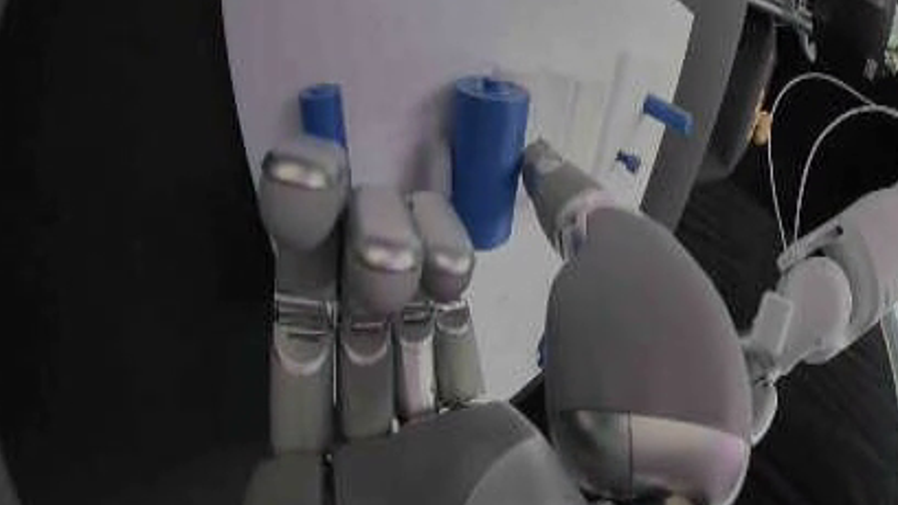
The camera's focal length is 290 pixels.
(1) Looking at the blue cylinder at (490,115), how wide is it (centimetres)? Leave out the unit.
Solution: 2.7
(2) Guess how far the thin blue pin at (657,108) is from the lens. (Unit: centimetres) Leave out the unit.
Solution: 20.9
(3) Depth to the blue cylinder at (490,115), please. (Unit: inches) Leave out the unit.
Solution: 4.1
